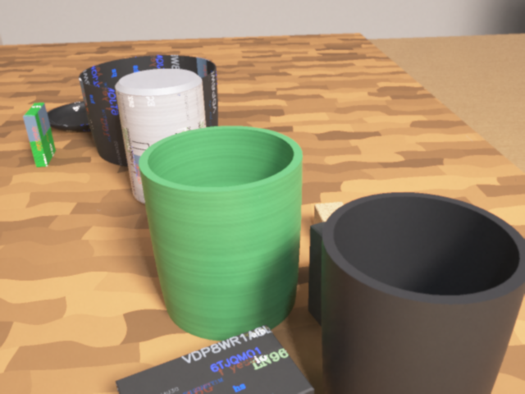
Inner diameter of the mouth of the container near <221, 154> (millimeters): 86 mm
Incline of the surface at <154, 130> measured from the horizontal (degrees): 90 degrees
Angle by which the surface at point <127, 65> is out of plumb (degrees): 0 degrees
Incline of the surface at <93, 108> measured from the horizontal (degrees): 88 degrees
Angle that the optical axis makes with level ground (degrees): 28 degrees
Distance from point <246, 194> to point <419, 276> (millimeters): 100 mm
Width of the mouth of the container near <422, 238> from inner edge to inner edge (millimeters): 74 mm
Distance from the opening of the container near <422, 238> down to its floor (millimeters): 101 mm
